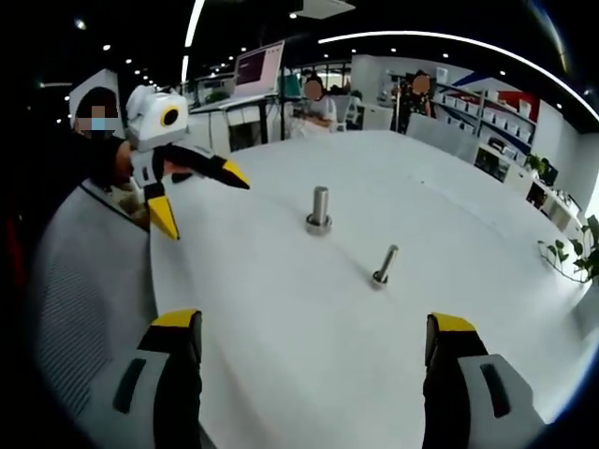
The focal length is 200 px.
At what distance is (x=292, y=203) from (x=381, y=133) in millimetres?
818

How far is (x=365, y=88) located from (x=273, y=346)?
4.69 metres

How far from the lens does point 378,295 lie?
0.660ft

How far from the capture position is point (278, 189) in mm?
380

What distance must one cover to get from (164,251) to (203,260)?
0.08 meters

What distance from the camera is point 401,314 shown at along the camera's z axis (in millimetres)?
180

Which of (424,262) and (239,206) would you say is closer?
(424,262)

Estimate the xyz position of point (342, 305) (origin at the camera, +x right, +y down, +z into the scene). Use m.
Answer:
(0.036, 0.079, 0.193)

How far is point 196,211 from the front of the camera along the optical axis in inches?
12.61

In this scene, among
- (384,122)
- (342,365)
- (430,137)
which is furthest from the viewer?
(384,122)

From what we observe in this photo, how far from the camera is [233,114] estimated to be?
1.14 m

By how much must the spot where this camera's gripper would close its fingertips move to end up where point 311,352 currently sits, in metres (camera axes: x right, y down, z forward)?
(0.000, 0.049, 0.029)

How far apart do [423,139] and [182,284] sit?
120.3 cm

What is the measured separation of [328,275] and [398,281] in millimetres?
85

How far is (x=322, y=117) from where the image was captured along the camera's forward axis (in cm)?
187.3

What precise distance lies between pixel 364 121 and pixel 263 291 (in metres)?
3.73

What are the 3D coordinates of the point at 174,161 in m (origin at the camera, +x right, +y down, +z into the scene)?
(-0.178, -0.091, 0.213)

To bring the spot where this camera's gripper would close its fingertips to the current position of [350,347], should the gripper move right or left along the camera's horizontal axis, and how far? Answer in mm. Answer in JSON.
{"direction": "right", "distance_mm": 36}

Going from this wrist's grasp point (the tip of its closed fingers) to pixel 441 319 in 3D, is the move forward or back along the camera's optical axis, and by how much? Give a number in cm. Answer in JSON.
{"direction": "back", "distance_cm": 4.4}

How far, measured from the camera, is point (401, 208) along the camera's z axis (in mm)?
340

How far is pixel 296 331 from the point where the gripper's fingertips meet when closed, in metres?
0.06

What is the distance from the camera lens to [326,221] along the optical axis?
0.28 m

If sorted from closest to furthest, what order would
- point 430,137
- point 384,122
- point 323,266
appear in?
point 323,266
point 430,137
point 384,122

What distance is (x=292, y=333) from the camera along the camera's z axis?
0.17 m

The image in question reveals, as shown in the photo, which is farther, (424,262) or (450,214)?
(450,214)

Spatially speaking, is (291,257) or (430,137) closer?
(291,257)

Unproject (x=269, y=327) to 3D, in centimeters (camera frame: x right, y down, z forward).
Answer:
(-3.6, 9.5, 17.2)
